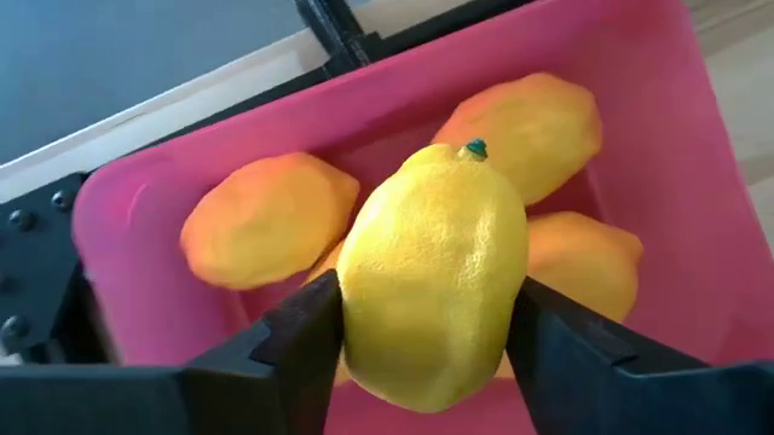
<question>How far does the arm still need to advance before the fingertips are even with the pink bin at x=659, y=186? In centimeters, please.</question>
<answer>3.5</answer>
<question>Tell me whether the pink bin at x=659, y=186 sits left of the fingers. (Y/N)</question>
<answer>N</answer>
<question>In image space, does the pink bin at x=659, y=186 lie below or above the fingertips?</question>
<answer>above</answer>
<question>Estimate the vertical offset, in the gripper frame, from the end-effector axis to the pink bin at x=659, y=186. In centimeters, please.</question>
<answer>up by 2.0</answer>
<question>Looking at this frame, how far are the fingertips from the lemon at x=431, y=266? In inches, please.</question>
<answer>1.1</answer>
